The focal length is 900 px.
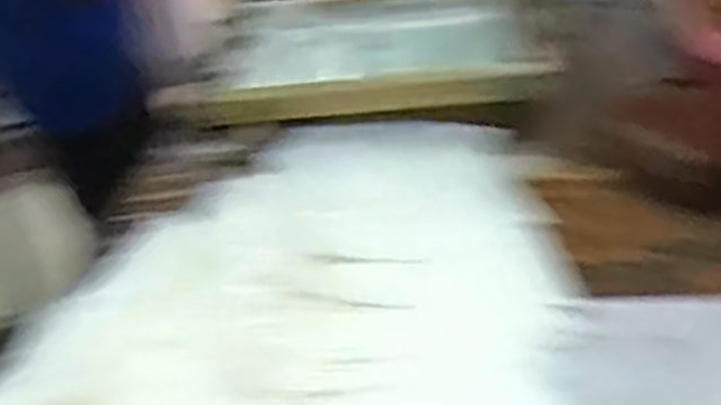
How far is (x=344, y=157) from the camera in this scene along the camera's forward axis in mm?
1062

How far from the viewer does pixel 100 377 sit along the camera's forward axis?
71.8 cm

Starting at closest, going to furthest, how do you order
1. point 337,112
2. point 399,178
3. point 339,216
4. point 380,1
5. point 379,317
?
point 379,317
point 339,216
point 399,178
point 337,112
point 380,1

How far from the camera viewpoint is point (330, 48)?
4.617 feet

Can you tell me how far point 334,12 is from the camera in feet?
4.640

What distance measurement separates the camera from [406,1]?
4.641ft

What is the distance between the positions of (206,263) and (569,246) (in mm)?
373

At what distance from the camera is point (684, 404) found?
2.344 feet

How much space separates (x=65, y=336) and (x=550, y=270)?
45.4 cm

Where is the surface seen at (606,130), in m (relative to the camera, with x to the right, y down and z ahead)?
(0.280, -0.082, 1.002)

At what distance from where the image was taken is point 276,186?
3.296 ft

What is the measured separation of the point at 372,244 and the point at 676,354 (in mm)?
302

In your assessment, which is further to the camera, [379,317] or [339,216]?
[339,216]

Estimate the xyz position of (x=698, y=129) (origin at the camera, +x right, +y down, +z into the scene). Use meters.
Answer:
(0.387, -0.084, 1.004)

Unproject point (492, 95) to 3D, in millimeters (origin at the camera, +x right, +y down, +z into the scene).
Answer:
(181, -146, 1216)

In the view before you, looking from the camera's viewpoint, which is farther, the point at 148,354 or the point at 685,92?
the point at 685,92

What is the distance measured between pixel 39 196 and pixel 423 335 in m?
1.677

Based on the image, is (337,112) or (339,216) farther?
(337,112)

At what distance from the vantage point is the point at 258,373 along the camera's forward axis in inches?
28.45

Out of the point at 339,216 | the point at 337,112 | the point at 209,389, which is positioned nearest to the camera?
the point at 209,389

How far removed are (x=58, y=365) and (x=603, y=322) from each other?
471 millimetres

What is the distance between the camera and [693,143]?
3.266 ft

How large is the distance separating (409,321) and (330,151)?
0.342 m
